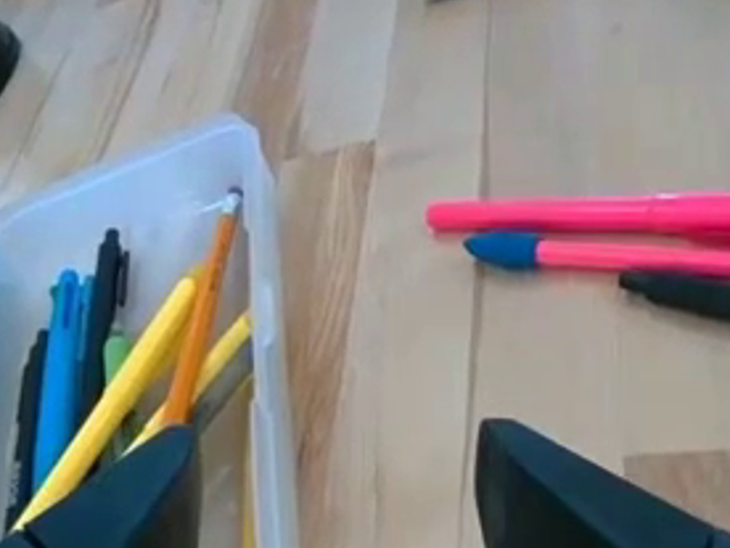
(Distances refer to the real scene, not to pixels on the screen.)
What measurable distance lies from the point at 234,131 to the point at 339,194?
49 millimetres

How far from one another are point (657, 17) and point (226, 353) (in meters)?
0.201

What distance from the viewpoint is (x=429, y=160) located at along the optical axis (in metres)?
0.335

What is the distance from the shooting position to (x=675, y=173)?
286 mm

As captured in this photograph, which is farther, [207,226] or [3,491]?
[207,226]

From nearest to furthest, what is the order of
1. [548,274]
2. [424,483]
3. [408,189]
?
1. [424,483]
2. [548,274]
3. [408,189]

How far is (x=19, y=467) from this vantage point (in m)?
0.299

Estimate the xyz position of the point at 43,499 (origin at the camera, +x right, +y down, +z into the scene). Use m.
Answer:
(-0.104, 0.073, 0.264)

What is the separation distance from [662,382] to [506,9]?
0.191 m

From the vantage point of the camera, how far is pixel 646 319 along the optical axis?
0.258 m

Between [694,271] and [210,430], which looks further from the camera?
[210,430]

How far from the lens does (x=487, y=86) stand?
13.67 inches

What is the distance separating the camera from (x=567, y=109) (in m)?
0.323

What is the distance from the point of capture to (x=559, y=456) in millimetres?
95

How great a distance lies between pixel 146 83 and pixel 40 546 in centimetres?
42.5

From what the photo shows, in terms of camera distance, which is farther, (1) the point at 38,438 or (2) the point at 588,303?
(1) the point at 38,438

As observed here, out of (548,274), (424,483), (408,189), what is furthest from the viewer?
(408,189)

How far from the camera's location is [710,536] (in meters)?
0.076

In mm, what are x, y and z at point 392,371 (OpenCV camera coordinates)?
(8, 32, 281)

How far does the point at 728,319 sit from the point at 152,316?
0.205 metres

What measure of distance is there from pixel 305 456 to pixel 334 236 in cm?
9.3

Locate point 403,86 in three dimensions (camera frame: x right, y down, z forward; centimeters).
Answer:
(1.5, -7.9, 36.9)

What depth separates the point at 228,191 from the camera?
35.0 centimetres
